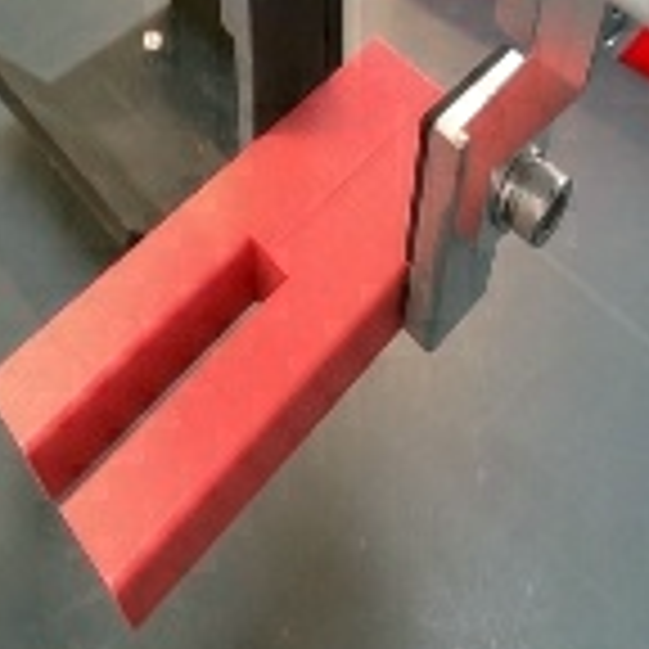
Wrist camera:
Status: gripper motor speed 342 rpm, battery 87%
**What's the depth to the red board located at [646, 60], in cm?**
Looks like 33.0cm.

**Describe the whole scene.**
A red bar with a long slot open at one end runs diagonally across the view, and its other end meets a shiny metal bracket with a round metal fastener. Behind it is a smooth grey floor, with a dark structure at the upper left. A bit of bright red shows at the top right corner.

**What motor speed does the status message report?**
342 rpm

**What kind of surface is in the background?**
It is a smooth, dark grey floor.

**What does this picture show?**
A red slotted piece attached to a metal bracket with a round metal bolt or knob, seen above a grey floor.

